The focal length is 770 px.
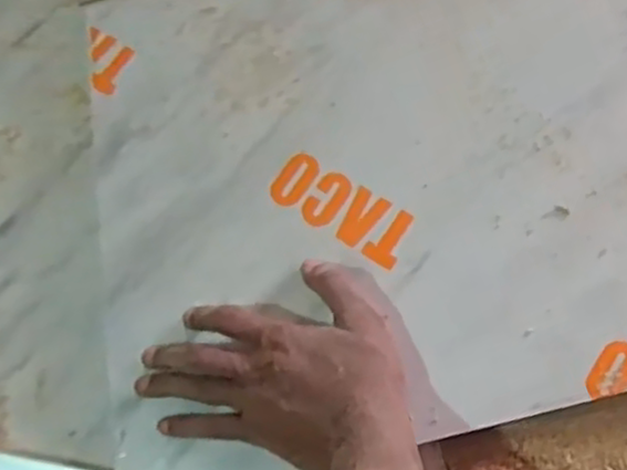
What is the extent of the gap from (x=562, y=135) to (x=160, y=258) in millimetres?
307

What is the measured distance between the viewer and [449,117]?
1.872 feet

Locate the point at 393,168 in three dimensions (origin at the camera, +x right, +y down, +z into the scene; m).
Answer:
(0.060, -0.049, 0.572)

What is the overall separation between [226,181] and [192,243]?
51mm

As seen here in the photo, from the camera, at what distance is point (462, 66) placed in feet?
1.901

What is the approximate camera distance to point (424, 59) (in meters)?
0.591

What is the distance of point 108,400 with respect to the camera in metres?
0.598

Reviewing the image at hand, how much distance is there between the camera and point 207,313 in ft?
1.839

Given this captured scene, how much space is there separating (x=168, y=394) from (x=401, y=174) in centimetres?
21.9

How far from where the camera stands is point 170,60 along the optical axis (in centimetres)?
65.8

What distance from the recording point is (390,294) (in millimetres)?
549

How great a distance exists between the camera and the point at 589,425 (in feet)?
1.632

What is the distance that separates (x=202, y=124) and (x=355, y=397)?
0.833 ft

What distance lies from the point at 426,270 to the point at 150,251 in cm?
20.3

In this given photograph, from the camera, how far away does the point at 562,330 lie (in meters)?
0.506

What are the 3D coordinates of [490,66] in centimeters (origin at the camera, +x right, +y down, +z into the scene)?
(13.5, -12.9, 57.3)

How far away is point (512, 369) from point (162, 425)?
23.9cm

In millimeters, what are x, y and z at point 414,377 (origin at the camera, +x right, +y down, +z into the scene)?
(70, 96, 525)
